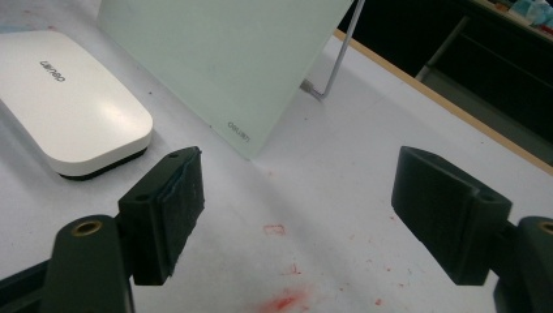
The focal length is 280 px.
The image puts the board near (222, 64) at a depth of 211mm.
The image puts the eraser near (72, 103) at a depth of 162mm.
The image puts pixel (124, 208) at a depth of 65mm.
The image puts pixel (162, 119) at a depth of 216mm.
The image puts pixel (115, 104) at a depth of 174mm.
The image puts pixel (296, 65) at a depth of 185mm.
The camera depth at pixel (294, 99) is 292mm.
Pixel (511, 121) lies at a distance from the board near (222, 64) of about 1707mm.
